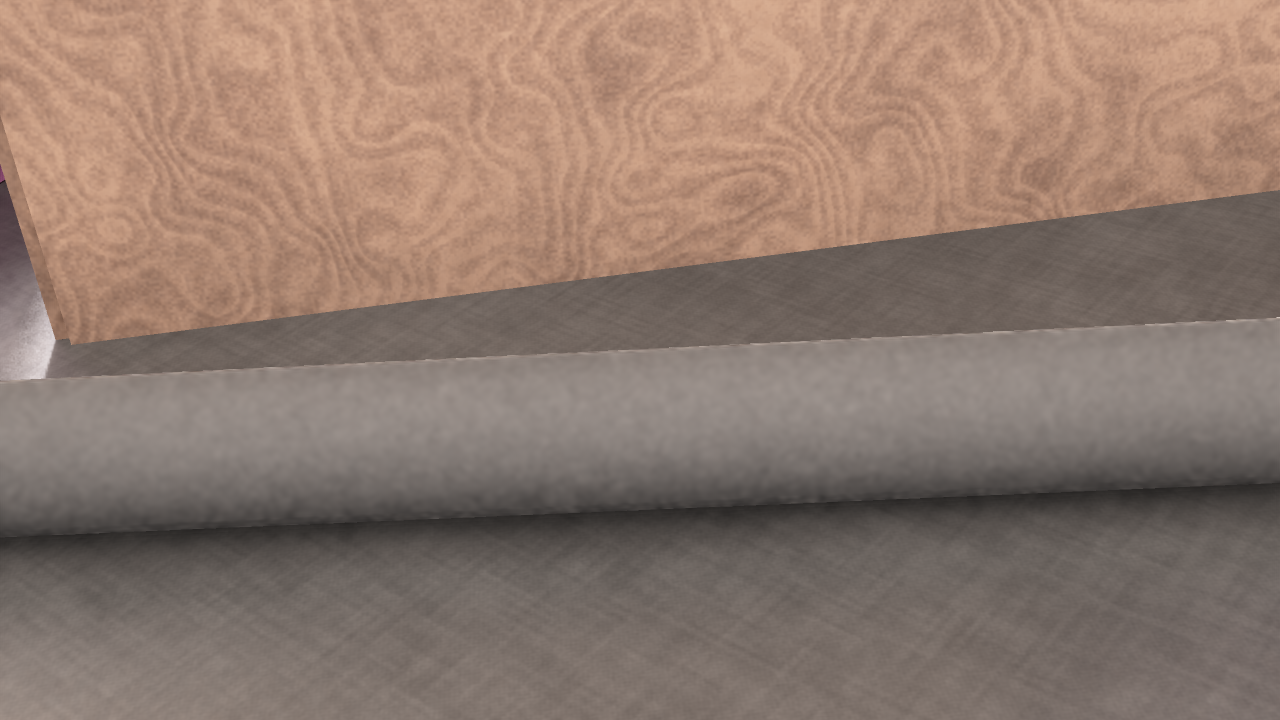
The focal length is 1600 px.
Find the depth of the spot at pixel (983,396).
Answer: Approximately 234 mm.
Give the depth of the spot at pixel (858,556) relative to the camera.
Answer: About 240 mm from the camera.
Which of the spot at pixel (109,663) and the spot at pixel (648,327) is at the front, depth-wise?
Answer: The nearer one is the spot at pixel (109,663).
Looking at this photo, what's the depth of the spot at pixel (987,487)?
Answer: 240 mm from the camera.
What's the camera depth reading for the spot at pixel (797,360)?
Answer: The depth is 240 mm.
